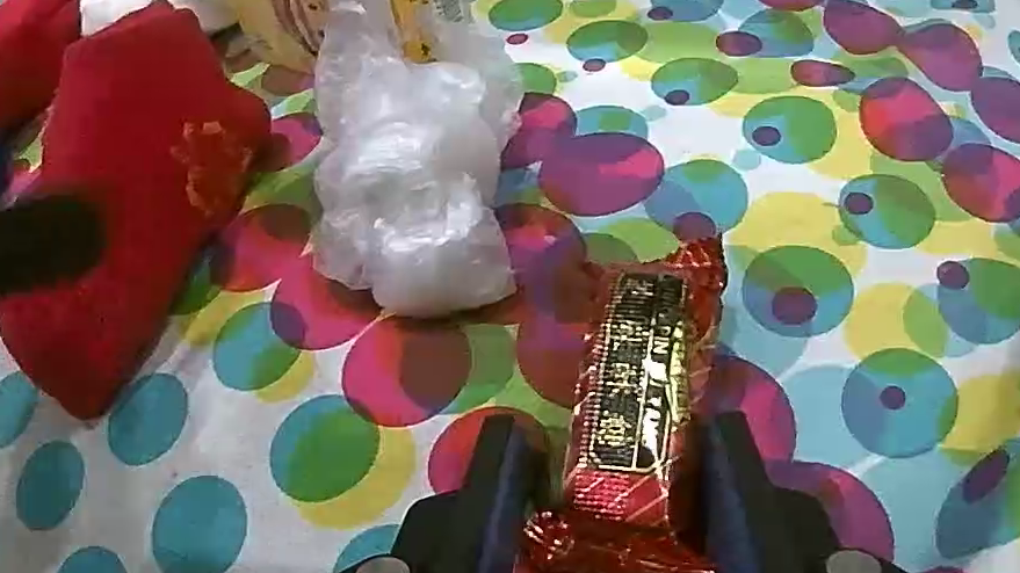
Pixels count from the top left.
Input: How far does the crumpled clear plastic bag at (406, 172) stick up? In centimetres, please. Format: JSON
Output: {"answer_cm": 4.1}
